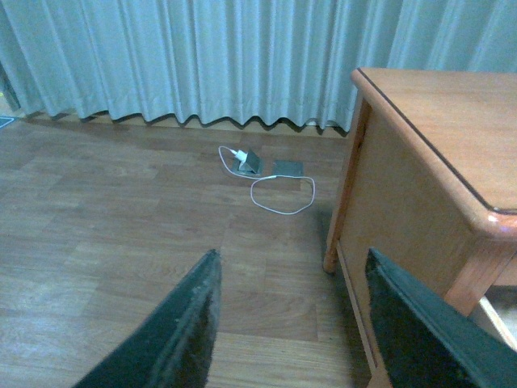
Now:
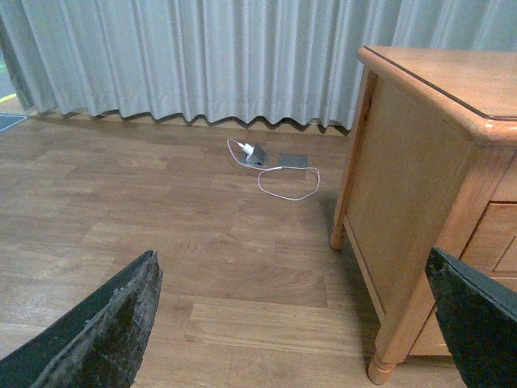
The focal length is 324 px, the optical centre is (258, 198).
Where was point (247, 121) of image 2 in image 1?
[242, 122]
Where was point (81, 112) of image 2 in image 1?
[71, 113]
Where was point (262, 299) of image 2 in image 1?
[249, 331]
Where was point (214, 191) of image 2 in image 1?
[204, 205]
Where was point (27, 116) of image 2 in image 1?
[14, 118]
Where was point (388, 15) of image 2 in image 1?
[389, 13]
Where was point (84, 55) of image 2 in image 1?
[70, 56]
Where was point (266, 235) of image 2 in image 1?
[256, 256]
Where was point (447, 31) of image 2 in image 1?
[451, 31]
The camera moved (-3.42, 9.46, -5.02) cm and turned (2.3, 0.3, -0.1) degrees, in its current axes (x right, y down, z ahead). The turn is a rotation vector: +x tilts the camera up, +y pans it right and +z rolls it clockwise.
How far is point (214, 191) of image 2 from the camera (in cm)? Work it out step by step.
Match in image 1: (204, 205)
Lens distortion: small
Without the rotation = (204, 205) rotated by (-2.3, -0.3, 0.1) degrees = (202, 218)
Shift in y = 218 - 191 = 27 px
Pixels from centre = 218 - 198 = 20 px
Depth = (focal length * move down - pixels from centre * move ahead) / shift = (324 * 9.46 - 20 * (-5.02)) / 27 = (3065.04 - (-100.4)) / 27 = 3165.44 / 27 = 117.2 cm
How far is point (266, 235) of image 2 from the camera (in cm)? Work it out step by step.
Match in image 1: (256, 256)
Lens distortion: small
Without the rotation = (256, 256) rotated by (-2.3, -0.3, 0.1) degrees = (254, 270)
Shift in y = 270 - 235 = 35 px
Pixels from centre = 270 - 198 = 72 px
Depth = (focal length * move down - pixels from centre * move ahead) / shift = (324 * 9.46 - 72 * (-5.02)) / 35 = (3065.04 - (-361.44)) / 35 = 3426.48 / 35 = 97.9 cm
